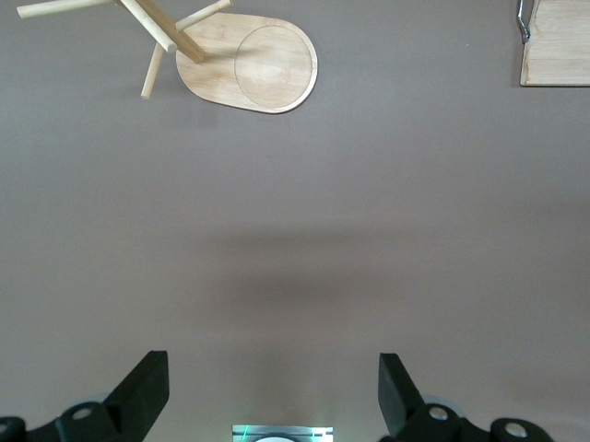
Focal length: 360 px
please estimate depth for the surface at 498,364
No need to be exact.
approximately 64 centimeters

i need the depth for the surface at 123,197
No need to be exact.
approximately 60 centimeters

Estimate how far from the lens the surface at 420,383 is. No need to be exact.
approximately 66 centimeters

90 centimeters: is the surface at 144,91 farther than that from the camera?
no

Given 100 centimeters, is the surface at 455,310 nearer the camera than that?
yes

